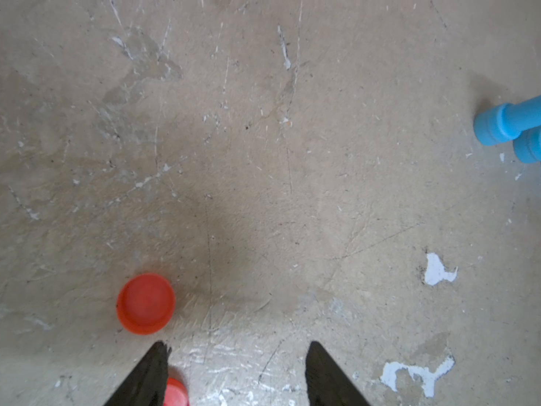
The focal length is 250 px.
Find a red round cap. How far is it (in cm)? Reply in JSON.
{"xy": [147, 298], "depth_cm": 12.0}
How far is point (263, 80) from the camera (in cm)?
14.8
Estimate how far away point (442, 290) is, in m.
0.173
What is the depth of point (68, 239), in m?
0.117
